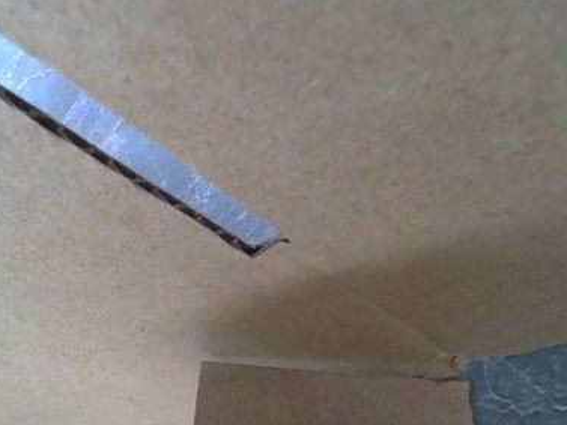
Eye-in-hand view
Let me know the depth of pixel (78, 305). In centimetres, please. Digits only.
9

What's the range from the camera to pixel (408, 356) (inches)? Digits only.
4

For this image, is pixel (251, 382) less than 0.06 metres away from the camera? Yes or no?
no

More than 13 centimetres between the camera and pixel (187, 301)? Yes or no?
no

